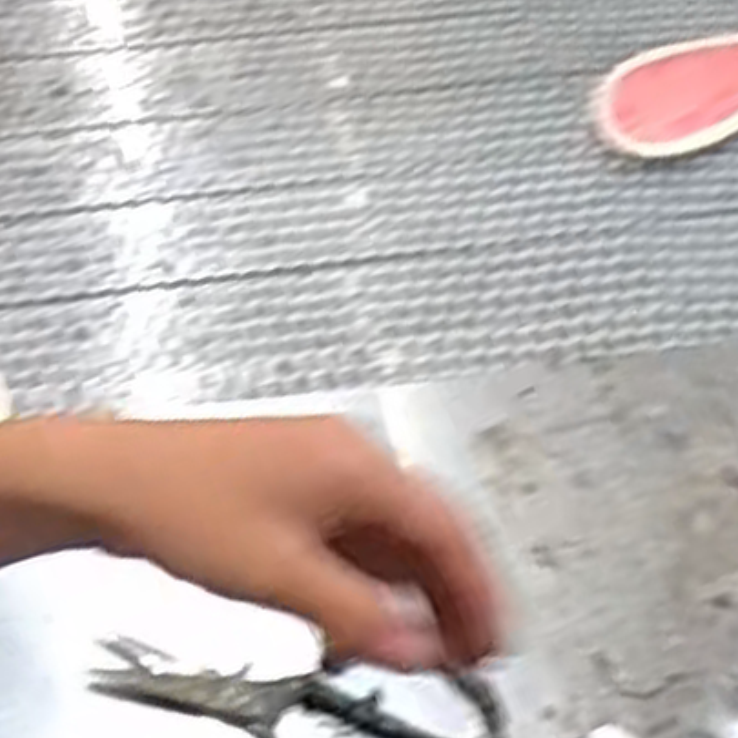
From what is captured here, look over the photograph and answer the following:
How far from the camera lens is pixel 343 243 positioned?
828 mm

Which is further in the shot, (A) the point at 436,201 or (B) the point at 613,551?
(A) the point at 436,201

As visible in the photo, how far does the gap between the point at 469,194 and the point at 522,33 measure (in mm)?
155

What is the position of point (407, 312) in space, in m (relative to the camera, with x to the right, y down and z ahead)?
(0.021, -0.032, 0.799)

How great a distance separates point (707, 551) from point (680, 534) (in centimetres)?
1.4

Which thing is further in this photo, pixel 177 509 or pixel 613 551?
pixel 613 551

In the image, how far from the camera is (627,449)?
0.710 m

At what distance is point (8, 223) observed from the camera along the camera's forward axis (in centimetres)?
80.3

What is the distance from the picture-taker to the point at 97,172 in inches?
33.23

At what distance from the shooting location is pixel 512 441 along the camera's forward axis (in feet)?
2.310

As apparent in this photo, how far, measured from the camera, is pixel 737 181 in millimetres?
876

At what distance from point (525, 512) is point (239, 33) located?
1.350 ft

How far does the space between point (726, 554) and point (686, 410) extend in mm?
79

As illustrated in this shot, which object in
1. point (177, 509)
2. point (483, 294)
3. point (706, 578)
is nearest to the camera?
point (177, 509)

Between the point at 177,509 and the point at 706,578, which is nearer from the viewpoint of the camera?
the point at 177,509

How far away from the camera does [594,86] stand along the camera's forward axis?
36.05 inches

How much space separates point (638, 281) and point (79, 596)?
379 millimetres

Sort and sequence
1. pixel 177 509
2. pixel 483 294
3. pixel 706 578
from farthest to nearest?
pixel 483 294
pixel 706 578
pixel 177 509

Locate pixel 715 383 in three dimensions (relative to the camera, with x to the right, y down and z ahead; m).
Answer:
(0.177, 0.007, 0.737)

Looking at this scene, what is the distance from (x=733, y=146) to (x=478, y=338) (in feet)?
0.764

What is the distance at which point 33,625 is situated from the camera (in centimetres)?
61.6

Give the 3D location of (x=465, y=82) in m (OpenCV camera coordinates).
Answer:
(0.063, -0.187, 0.914)

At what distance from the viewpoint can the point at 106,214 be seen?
32.58 inches
